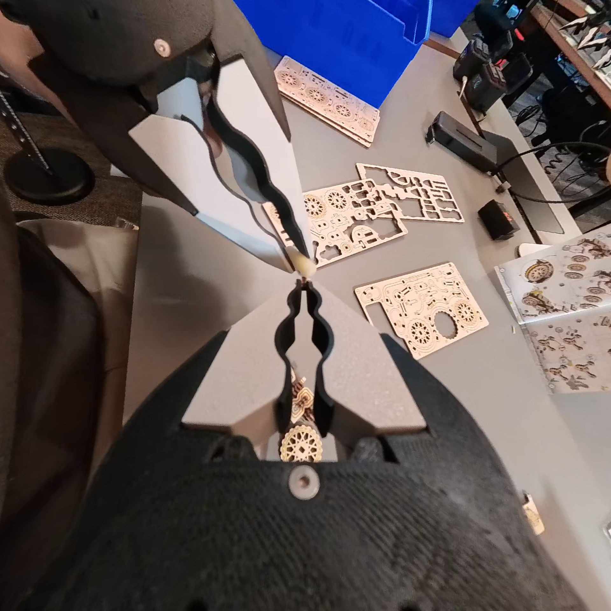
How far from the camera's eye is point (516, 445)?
26.6 cm

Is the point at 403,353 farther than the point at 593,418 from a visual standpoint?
No

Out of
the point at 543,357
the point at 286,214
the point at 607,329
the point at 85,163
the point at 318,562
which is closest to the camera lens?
the point at 318,562

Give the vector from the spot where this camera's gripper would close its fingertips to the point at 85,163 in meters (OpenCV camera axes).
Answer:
(-0.822, -0.518, 0.807)

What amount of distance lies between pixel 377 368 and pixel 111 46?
0.512 ft

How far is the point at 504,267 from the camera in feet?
1.120

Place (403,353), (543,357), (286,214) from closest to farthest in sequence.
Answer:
(403,353) < (286,214) < (543,357)

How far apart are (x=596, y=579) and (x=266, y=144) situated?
45.6 cm

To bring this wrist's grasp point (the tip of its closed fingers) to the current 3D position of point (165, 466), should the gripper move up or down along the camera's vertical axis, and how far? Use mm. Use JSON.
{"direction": "down", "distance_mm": 50}

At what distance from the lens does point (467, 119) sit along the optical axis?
53.5cm

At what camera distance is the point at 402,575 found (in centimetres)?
3.9

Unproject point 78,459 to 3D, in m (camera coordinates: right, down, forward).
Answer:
(-0.156, 0.106, 0.177)

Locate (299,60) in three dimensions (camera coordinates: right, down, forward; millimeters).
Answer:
(-9, -370, 387)

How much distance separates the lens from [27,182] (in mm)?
857

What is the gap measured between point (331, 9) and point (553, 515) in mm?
622

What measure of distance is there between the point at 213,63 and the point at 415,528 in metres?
0.185

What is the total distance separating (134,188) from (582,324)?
1.341 meters

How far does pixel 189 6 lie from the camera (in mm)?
108

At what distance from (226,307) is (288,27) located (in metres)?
0.414

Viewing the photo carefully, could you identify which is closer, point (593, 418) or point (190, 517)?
point (190, 517)

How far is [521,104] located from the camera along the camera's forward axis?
2050mm

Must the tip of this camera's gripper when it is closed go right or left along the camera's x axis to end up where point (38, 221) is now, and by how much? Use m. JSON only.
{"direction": "left", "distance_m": 0.297}

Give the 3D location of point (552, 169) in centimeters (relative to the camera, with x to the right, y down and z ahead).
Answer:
(134.8, -74.3, 139.6)

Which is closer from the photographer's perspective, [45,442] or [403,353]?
[403,353]

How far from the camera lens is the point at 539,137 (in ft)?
6.012

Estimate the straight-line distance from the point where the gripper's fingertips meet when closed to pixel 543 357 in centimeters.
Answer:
34.8

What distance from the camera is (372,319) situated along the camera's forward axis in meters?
0.265
